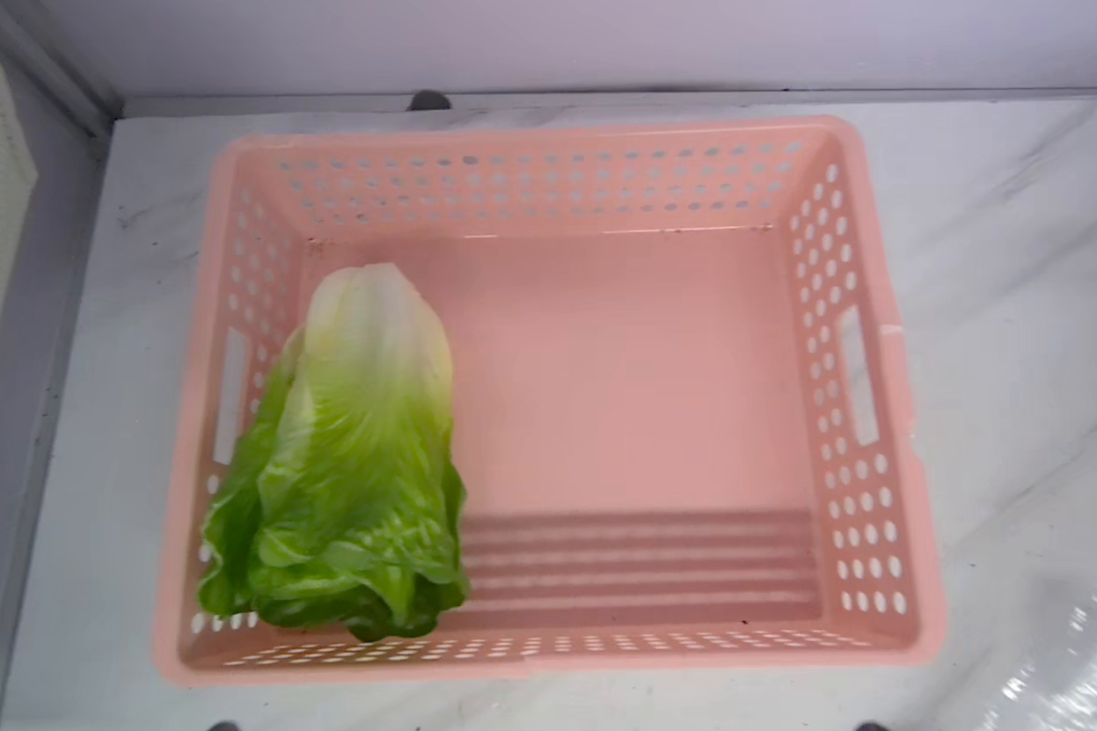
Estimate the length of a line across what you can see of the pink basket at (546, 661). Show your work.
Real size ≈ 33.8 cm
Opposite edges: (180, 411), (908, 388)
Size in the image = sqrt((908 - 180)^2 + (411 - 388)^2) = 728 px
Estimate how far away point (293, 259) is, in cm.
35.5
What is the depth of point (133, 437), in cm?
35.5
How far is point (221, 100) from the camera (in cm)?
42.9
